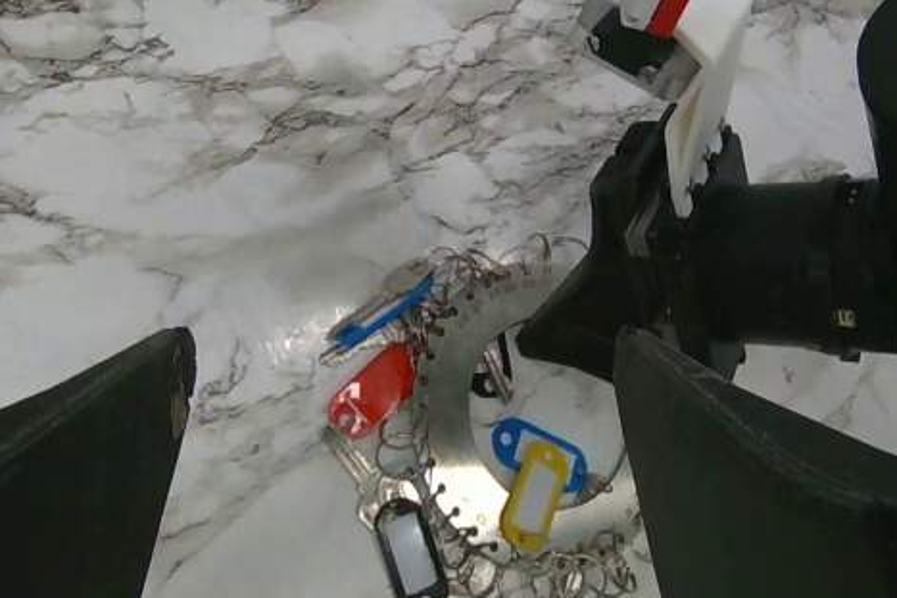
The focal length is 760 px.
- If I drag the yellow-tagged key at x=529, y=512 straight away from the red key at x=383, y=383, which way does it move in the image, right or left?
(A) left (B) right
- B
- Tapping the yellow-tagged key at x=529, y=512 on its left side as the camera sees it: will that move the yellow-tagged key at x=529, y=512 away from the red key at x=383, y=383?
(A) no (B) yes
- B
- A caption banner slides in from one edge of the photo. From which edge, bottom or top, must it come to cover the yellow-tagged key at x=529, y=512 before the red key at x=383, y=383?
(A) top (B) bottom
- B
